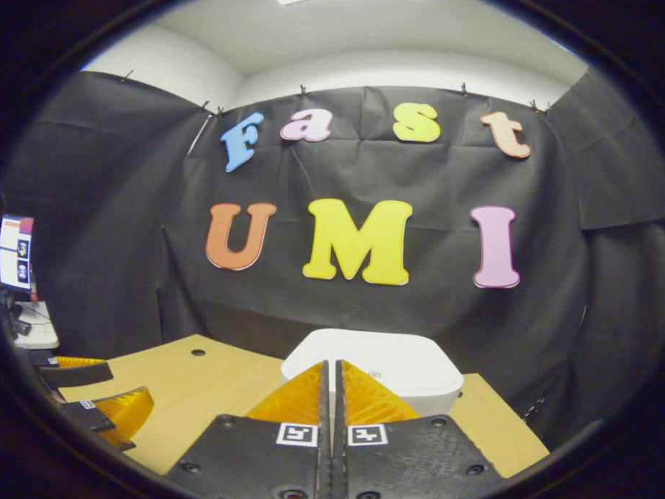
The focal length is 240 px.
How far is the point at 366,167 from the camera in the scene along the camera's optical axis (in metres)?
0.770

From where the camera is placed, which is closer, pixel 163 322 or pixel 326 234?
pixel 326 234

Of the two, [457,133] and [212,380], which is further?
[457,133]

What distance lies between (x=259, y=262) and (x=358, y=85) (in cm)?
107.2

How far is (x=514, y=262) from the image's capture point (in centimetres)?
57.0

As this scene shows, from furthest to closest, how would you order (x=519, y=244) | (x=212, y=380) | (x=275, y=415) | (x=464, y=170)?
(x=464, y=170) → (x=519, y=244) → (x=212, y=380) → (x=275, y=415)

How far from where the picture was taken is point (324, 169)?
0.805 metres

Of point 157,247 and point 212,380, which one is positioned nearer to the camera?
point 212,380

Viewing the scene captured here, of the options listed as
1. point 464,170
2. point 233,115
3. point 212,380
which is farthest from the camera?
point 233,115

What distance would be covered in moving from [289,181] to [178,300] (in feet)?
2.504

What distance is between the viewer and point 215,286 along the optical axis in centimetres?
82.1

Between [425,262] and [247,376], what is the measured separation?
0.679 m

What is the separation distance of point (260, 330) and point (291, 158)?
751 mm

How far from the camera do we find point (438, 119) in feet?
2.391

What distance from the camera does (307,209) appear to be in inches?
31.19

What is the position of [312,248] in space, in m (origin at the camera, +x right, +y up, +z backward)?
(-0.064, 0.004, -0.764)

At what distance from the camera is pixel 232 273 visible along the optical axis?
2.661ft

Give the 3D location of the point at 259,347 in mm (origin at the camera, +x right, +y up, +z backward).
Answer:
(-274, -409, -761)

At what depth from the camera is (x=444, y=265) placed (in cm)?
64.6

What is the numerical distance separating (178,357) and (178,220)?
0.671 m

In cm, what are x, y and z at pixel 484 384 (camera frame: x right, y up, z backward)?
(48.9, -48.5, -50.6)

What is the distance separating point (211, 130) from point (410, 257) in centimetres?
123.5

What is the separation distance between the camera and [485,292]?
0.591 meters
